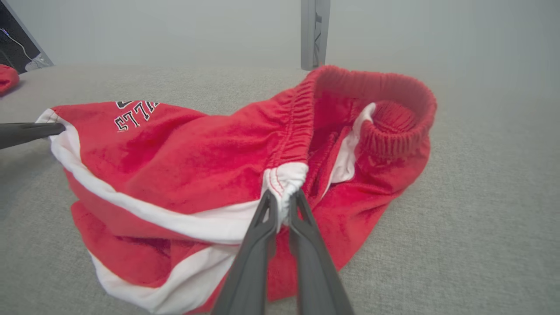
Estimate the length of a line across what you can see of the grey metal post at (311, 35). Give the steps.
True size ~ 6.8 cm
Edges: (300, 35), (327, 35)
Apparent size = 327 - 300 = 27 px
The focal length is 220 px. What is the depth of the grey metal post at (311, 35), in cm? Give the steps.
Distance = focal length * true size / apparent size = 220 * 6.8 / 27 = 55.4 cm
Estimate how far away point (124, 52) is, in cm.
69.3
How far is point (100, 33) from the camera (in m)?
0.660
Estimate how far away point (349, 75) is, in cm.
12.6
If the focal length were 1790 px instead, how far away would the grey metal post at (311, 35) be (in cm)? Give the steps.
Distance = focal length * true size / apparent size = 1790 * 6.8 / 27 = 450.8 cm
